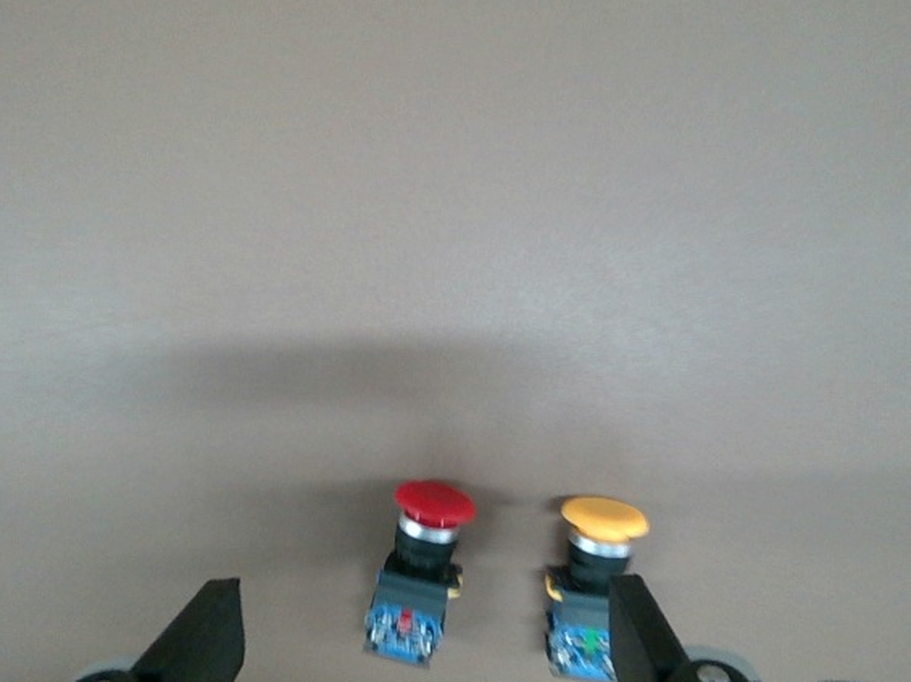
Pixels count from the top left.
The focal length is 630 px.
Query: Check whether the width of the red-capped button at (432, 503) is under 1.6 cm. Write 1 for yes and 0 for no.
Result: 0
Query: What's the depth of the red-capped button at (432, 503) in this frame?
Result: The red-capped button at (432, 503) sits 28.3 cm from the camera.
